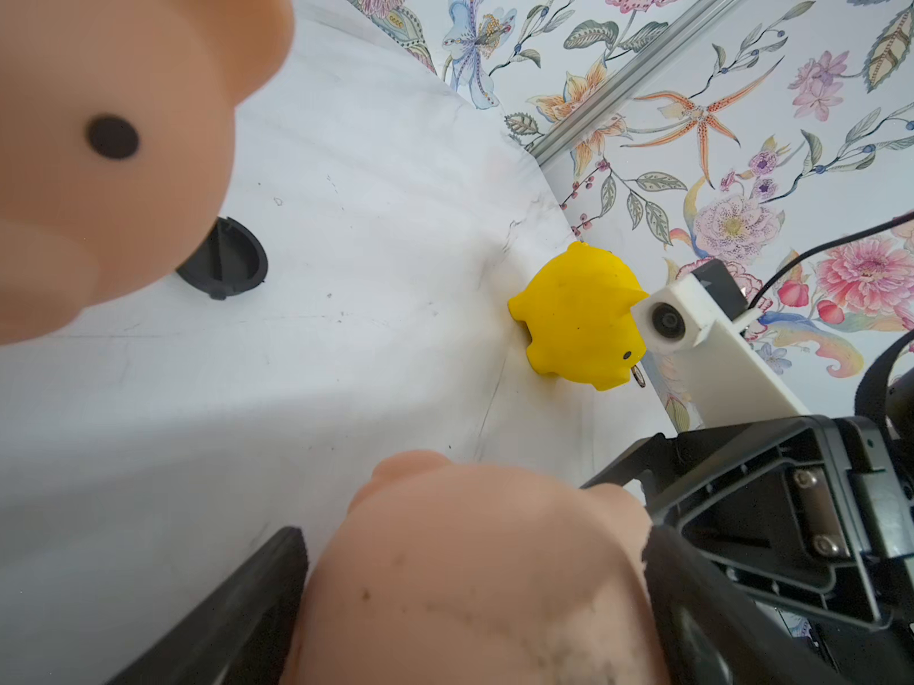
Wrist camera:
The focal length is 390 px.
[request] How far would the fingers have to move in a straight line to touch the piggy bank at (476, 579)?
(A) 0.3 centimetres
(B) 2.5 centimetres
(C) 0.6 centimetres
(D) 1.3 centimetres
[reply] B
